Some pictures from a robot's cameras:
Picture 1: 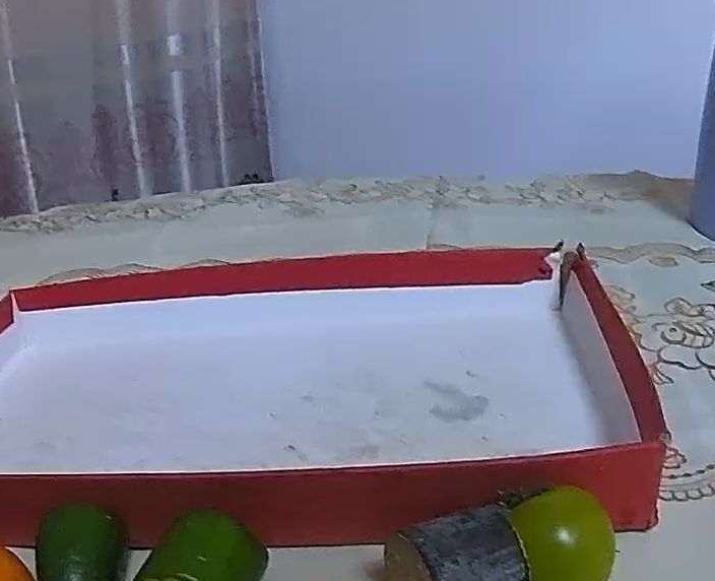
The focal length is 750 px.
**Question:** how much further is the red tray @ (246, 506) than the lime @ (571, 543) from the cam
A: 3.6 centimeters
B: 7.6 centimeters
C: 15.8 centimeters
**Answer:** A: 3.6 centimeters

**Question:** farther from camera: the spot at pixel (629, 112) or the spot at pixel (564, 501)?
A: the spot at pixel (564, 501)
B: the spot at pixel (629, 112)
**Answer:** B: the spot at pixel (629, 112)

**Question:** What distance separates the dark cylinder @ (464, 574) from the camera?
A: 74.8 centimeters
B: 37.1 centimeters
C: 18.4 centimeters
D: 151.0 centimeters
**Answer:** C: 18.4 centimeters

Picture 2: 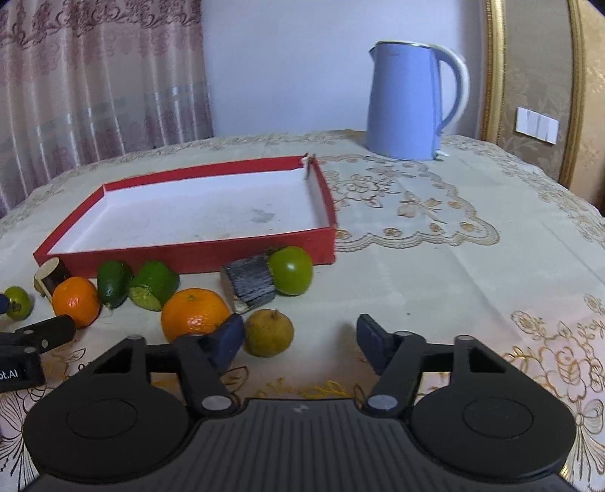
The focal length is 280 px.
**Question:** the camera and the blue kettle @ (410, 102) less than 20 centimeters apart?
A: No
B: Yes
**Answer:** A: No

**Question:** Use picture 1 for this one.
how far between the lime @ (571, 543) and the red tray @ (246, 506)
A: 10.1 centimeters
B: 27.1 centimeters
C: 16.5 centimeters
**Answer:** A: 10.1 centimeters

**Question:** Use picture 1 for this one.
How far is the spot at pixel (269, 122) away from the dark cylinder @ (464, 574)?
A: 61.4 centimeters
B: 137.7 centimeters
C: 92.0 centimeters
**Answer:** B: 137.7 centimeters

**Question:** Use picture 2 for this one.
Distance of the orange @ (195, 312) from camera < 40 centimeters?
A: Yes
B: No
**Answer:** A: Yes

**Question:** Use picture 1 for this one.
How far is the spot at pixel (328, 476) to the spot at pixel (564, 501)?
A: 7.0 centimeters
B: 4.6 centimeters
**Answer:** A: 7.0 centimeters

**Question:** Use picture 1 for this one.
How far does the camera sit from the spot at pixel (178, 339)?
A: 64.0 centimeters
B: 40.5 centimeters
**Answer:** B: 40.5 centimeters

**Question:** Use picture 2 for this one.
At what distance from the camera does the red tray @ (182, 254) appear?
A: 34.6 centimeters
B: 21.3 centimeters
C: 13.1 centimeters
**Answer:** B: 21.3 centimeters

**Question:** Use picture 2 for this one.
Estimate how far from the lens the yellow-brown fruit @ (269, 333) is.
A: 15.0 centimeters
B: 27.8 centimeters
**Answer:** A: 15.0 centimeters

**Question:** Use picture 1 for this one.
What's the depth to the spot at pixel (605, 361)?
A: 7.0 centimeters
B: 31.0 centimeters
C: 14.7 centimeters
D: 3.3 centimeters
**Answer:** B: 31.0 centimeters

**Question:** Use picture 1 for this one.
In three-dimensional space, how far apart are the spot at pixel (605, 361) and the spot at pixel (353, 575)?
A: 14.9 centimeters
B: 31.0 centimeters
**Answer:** A: 14.9 centimeters

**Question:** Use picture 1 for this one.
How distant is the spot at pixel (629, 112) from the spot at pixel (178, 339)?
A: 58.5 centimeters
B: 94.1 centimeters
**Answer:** B: 94.1 centimeters

